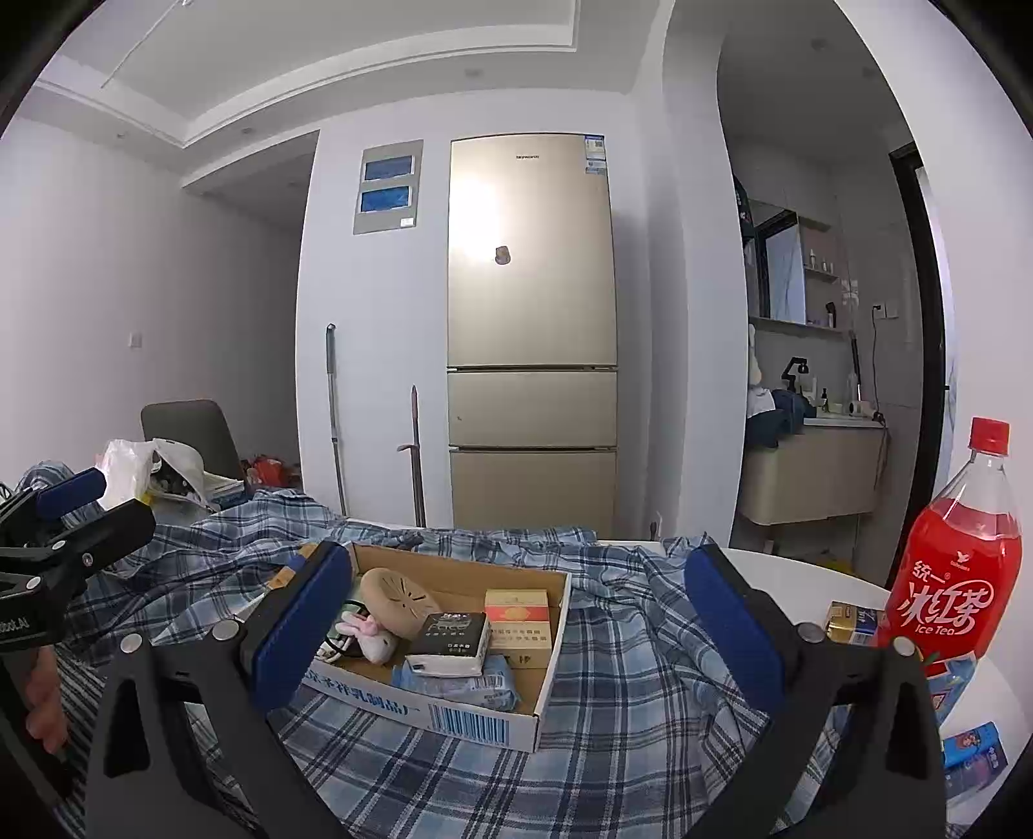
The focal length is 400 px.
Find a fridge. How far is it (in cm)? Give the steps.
Pixel: (532, 298)
Opposite edges: (448, 334), (615, 336)
Span in pixels = sqrt((615 - 448)**2 + (336 - 334)**2) = 167 px
Physical span ~ 51.5 cm
Distance from the camera = focal length * physical span / span in pixels = 400 * 51.5 / 167 = 123.4 cm
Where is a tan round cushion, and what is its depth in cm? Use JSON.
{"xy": [399, 604], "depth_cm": 28.9}
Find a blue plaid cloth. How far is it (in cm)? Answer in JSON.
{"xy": [651, 727], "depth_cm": 19.5}
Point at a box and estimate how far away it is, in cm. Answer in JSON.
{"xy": [518, 616], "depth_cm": 30.6}
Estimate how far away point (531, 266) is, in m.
1.14
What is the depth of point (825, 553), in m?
1.64
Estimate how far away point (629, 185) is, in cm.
154.6
